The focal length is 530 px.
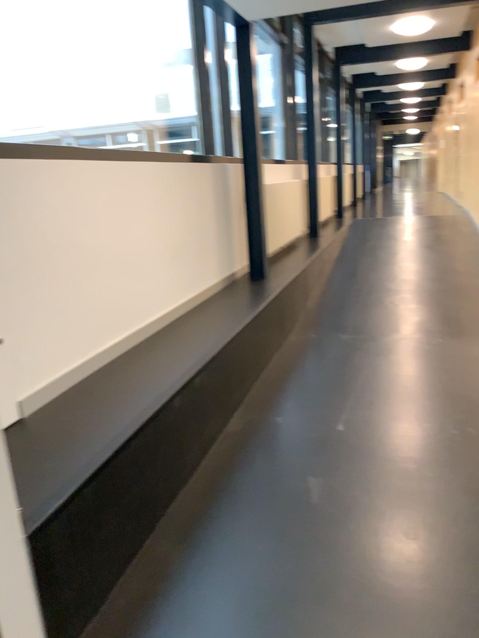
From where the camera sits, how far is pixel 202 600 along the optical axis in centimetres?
181

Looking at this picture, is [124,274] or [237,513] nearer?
[237,513]

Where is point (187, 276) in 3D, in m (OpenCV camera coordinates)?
(-0.39, -0.27, 4.08)

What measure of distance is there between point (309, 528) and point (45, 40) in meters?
3.90

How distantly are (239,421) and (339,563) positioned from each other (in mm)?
1293

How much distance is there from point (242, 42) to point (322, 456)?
3.53 metres

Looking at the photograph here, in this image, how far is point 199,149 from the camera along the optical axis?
451cm

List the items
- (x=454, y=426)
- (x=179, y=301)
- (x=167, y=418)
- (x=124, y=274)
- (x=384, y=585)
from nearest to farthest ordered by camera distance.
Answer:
(x=384, y=585), (x=167, y=418), (x=454, y=426), (x=124, y=274), (x=179, y=301)

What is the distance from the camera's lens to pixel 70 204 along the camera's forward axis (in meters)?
2.58

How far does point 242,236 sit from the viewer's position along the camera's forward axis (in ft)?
16.2

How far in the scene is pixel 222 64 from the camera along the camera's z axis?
451cm

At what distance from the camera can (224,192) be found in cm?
474

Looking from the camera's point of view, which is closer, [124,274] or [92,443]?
[92,443]

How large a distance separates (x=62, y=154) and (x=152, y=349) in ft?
3.65

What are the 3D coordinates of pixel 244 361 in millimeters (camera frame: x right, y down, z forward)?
(41, 337, 3611)

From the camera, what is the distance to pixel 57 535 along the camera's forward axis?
1644 millimetres

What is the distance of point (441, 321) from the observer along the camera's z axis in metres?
4.61

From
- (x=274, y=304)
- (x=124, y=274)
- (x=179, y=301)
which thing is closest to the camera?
(x=124, y=274)

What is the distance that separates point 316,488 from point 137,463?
0.83 meters

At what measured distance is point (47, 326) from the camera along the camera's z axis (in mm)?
2436

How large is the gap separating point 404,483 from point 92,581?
1.39 m

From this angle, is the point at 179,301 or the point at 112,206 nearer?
the point at 112,206

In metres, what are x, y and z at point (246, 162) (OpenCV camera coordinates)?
(0.08, -1.33, 4.70)
